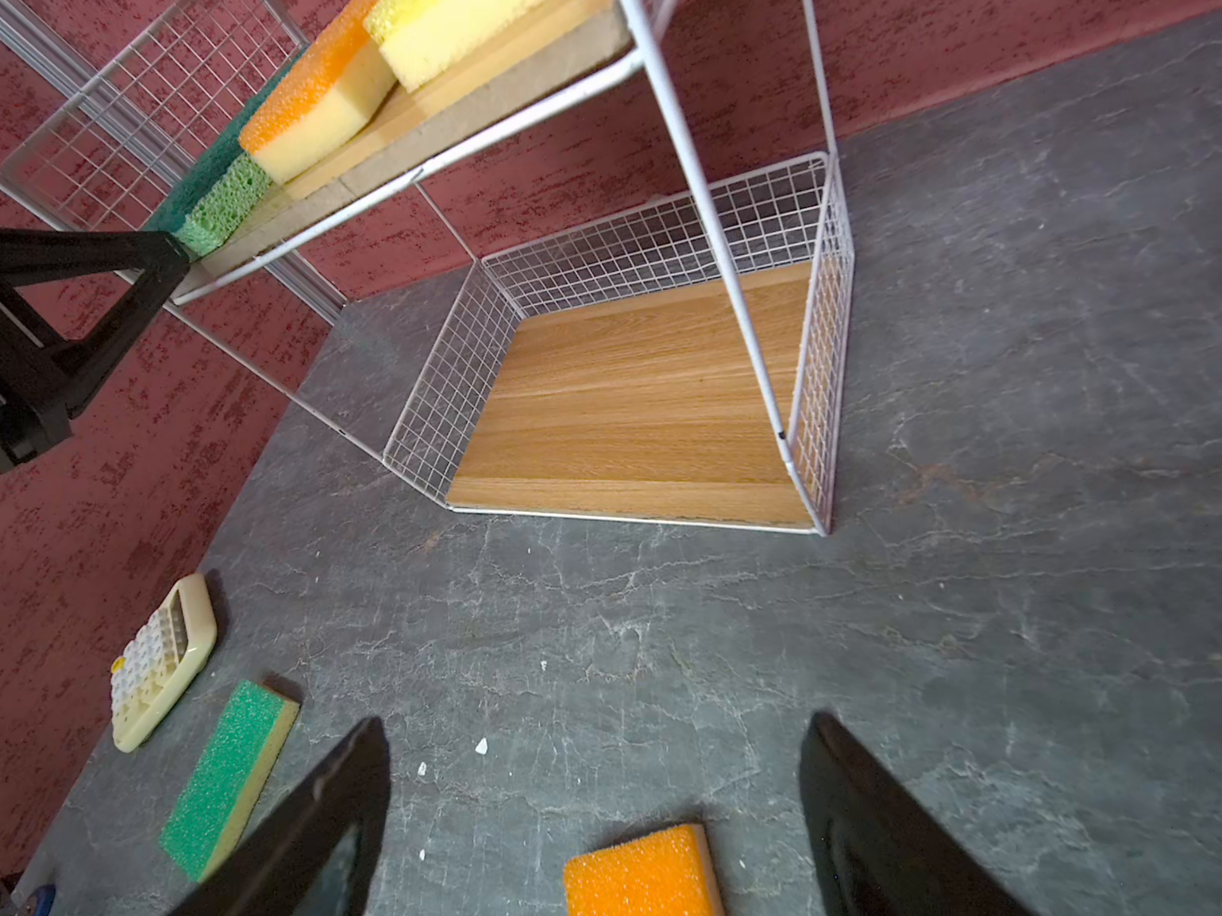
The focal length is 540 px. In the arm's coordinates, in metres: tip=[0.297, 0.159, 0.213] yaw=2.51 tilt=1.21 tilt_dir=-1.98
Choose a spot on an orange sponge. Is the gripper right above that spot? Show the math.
Orange sponge: pixel (640, 886)
Going straight down, the gripper lands at: (819, 840)
Error right in the image ≈ -0.076 m
Error up in the image ≈ -0.012 m
Image right, in the arm's axes = (cos(yaw), sin(yaw)) = (cos(2.51), sin(2.51)) = (-0.807, 0.590)
Image up, in the arm's axes = (-sin(yaw), cos(yaw)) = (-0.590, -0.807)
Move = error right * image right + error up * image up = -0.076 * (-0.807, 0.590) + (-0.012) * (-0.590, -0.807) = (0.068, -0.035) m
New position = tip + move = (0.297, 0.159) + (0.068, -0.035) = (0.365, 0.124) m
Distance to move = sqrt(0.068^2 + (-0.035)^2) = 0.076 m
Lined up (within 0.02 m)? 0.076 >= 0.02, so no
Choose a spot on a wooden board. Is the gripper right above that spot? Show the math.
Wooden board: pixel (624, 426)
Going straight down, the gripper lands at: (819, 840)
Error right in the image ≈ -0.067 m
Error up in the image ≈ 0.234 m
Image right, in the arm's axes = (cos(yaw), sin(yaw)) = (cos(2.51), sin(2.51)) = (-0.807, 0.590)
Image up, in the arm's axes = (-sin(yaw), cos(yaw)) = (-0.590, -0.807)
Move = error right * image right + error up * image up = -0.067 * (-0.807, 0.590) + 0.234 * (-0.590, -0.807) = (-0.084, -0.228) m
New position = tip + move = (0.297, 0.159) + (-0.084, -0.228) = (0.213, -0.069) m
Distance to move = sqrt((-0.084)^2 + (-0.228)^2) = 0.243 m
Lined up (within 0.02 m)? 0.243 >= 0.02, so no
